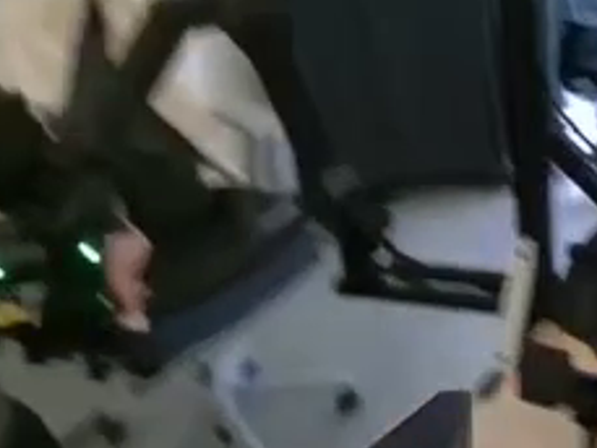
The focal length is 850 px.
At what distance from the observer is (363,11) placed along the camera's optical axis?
3.14m

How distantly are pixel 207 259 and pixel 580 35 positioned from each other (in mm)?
2368

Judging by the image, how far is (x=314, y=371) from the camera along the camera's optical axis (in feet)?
8.12

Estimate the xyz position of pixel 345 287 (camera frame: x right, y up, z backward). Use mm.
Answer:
(65, -83, -1119)

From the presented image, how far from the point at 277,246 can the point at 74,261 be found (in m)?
1.19

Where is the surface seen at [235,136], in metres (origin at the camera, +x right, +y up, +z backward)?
(-0.138, 0.214, -2.239)

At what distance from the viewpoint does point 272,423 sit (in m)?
2.31

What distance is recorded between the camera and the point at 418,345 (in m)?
2.49

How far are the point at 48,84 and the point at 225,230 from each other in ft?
1.51

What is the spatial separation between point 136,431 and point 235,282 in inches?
28.06

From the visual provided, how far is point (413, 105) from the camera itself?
3238 millimetres

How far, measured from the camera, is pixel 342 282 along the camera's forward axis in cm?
111.5

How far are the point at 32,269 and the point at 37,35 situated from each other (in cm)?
120.7

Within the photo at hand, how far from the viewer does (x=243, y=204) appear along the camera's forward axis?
2.16 meters

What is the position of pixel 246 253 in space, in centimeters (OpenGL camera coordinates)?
(-10.0, -6.7, -192.8)

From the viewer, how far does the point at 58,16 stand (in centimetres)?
192.8

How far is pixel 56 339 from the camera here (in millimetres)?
837
